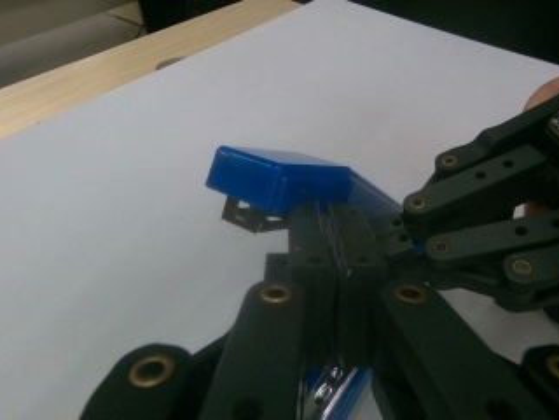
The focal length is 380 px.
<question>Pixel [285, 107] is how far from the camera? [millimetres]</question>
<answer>roughly 306 millimetres</answer>
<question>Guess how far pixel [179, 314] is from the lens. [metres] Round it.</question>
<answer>roughly 0.18 metres</answer>
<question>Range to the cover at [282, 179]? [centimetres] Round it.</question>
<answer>roughly 11 centimetres</answer>
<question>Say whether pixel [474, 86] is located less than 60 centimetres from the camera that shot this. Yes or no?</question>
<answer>yes</answer>
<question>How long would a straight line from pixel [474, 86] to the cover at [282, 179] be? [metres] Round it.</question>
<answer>roughly 0.33 metres</answer>
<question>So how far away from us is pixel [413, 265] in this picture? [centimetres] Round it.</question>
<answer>roughly 12 centimetres</answer>
